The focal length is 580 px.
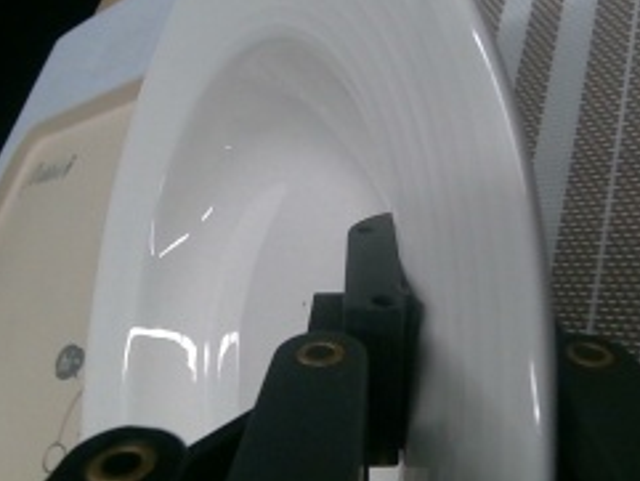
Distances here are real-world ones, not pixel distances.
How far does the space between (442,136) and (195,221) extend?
141 millimetres

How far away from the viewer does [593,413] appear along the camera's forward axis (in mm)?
59

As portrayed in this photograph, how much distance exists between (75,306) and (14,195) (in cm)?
24.0

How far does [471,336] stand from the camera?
71 mm

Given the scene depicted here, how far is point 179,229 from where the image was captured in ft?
0.681

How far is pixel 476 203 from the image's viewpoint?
0.072m

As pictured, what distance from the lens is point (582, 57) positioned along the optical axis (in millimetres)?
163

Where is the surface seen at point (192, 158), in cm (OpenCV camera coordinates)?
(-4.2, -2.8, 20.0)

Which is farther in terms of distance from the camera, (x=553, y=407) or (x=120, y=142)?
(x=120, y=142)

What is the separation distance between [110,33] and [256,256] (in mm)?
439

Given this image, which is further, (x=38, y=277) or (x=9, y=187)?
(x=9, y=187)

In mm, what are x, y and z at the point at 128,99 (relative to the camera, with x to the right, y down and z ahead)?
(-128, -95, 406)

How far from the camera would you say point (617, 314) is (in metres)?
0.127

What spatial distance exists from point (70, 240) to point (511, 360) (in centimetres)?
36.5

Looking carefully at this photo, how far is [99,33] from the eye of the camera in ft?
1.890

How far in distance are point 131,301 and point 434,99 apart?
160mm

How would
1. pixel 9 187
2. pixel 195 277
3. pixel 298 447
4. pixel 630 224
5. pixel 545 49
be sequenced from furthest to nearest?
pixel 9 187
pixel 195 277
pixel 545 49
pixel 630 224
pixel 298 447

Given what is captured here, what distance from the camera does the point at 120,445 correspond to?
2.51 inches

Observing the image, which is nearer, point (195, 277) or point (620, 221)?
point (620, 221)

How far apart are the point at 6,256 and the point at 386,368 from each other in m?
0.465

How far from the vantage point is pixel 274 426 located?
61 mm

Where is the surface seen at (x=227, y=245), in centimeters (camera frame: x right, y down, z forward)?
(-3.1, 0.2, 20.2)

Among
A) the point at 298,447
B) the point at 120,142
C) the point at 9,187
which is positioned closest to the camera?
the point at 298,447
